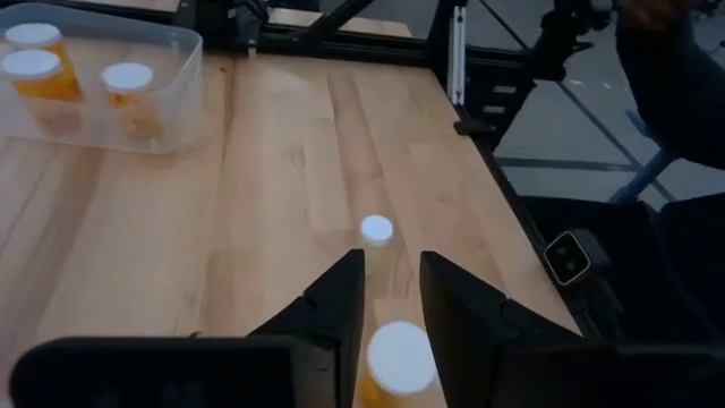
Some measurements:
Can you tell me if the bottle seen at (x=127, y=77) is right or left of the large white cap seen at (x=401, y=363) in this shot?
left

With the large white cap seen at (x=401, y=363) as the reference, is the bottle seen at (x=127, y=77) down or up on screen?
up

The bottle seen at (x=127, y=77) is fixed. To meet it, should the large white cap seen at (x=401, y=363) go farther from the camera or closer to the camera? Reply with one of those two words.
farther

